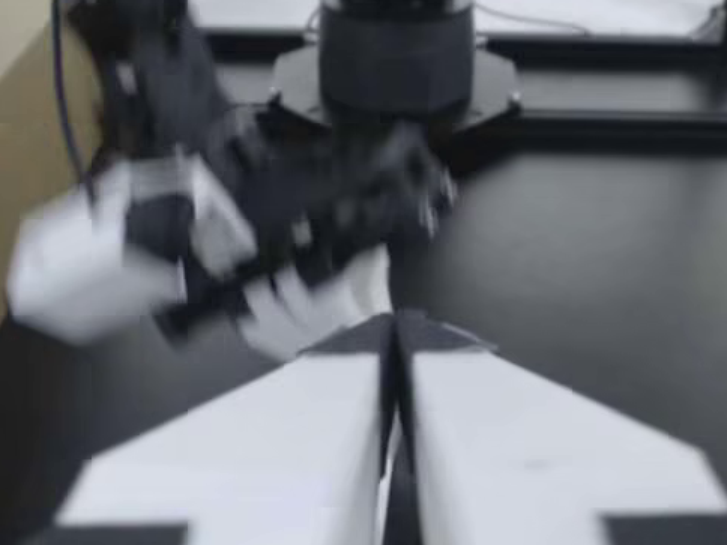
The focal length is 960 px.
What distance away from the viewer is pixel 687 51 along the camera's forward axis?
86.4 centimetres

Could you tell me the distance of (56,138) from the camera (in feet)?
2.10

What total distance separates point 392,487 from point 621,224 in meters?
0.29

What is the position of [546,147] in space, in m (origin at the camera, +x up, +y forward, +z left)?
(0.096, 0.732, -0.140)

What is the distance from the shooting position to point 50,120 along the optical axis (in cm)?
62.6

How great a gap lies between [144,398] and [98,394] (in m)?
0.03

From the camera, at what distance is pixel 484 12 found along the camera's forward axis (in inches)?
38.09

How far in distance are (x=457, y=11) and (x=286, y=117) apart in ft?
0.51

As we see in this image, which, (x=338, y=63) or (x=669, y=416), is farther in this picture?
(x=338, y=63)

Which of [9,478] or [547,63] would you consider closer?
[9,478]

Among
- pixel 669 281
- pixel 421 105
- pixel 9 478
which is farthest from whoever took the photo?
pixel 421 105

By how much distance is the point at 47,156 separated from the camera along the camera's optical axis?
62.5 centimetres

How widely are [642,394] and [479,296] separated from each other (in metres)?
0.12

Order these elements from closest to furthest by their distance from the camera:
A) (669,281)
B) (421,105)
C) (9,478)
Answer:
(9,478) < (669,281) < (421,105)

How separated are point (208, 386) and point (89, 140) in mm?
277

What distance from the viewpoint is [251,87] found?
0.82 m

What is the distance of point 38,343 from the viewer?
1.790 feet

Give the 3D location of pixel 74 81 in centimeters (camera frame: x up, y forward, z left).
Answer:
(13.2, 67.4, 19.9)

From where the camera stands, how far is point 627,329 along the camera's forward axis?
54.9 centimetres

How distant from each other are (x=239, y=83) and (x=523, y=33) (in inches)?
10.41

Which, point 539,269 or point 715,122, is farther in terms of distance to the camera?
point 715,122

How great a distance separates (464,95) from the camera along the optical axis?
751 millimetres

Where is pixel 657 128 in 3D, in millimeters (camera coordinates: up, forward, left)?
(113, 740, -229)
